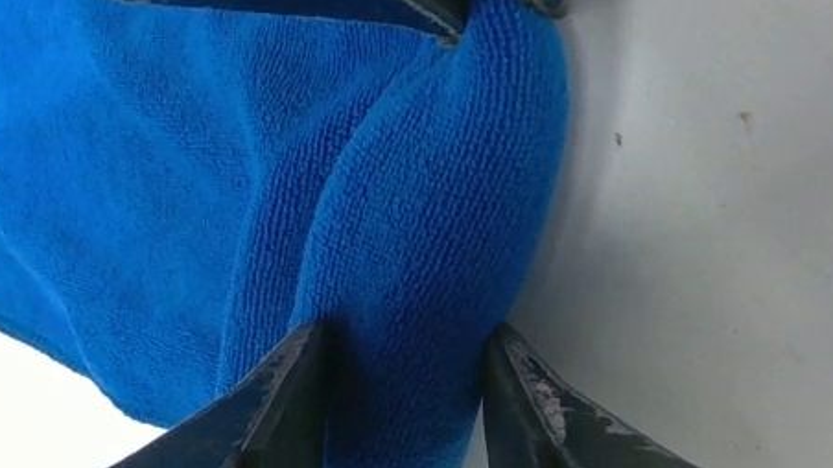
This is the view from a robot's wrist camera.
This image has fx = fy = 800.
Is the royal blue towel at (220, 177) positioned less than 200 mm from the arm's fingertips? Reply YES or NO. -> YES
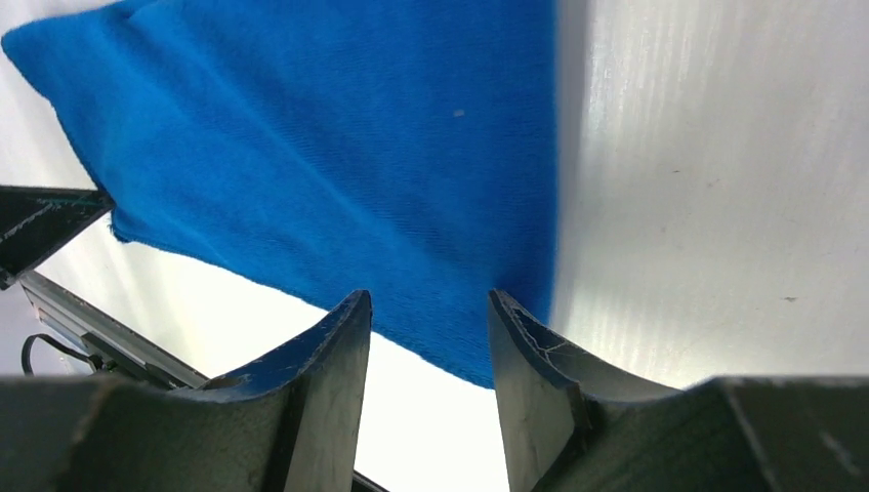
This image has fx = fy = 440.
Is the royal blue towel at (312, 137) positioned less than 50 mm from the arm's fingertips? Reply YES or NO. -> NO
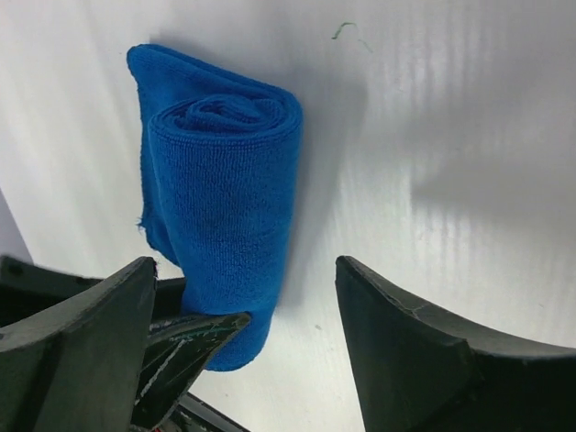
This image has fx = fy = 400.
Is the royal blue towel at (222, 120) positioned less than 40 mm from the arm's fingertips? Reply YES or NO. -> NO
